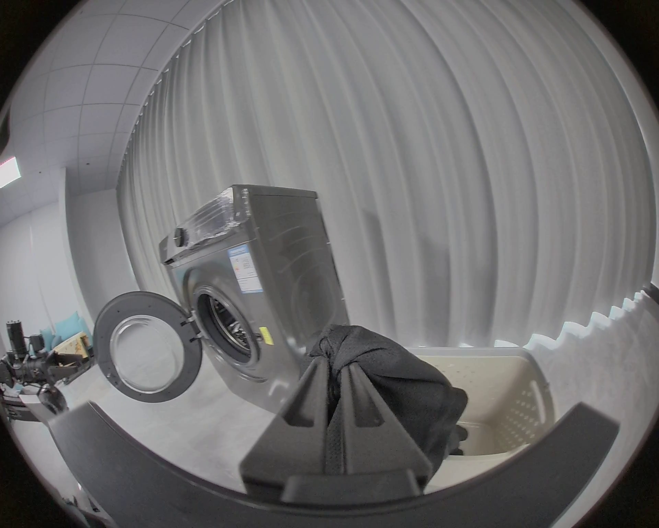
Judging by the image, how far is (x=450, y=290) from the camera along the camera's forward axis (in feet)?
1.963

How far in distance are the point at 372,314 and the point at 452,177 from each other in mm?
658

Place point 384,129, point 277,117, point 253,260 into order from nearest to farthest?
point 253,260, point 384,129, point 277,117

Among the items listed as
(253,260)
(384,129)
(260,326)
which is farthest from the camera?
(384,129)

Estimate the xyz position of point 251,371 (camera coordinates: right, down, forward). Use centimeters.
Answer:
(-28.9, 39.4, 55.4)

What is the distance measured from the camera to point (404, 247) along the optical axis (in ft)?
2.172

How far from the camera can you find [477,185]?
18.43 inches

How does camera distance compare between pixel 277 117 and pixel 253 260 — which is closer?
pixel 253 260

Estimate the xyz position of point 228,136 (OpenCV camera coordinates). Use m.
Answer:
(-0.604, -0.752, 0.816)

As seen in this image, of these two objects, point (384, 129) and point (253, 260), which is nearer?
point (253, 260)

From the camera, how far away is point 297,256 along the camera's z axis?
1.673 ft

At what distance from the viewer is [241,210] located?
344 millimetres

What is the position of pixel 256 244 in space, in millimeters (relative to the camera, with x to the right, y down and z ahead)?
(-161, -41, 371)

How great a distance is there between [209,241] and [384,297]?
0.692 m

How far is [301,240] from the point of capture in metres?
0.546

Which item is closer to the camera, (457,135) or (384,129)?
(457,135)

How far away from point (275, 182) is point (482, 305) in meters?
1.111

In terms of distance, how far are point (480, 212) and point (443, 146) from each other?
10.31 inches

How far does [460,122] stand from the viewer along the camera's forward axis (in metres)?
0.414

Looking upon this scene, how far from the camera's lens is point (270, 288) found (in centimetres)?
38.9

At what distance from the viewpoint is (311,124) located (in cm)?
61.1

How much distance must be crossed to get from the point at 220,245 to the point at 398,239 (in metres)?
0.589

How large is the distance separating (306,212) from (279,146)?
1.411ft
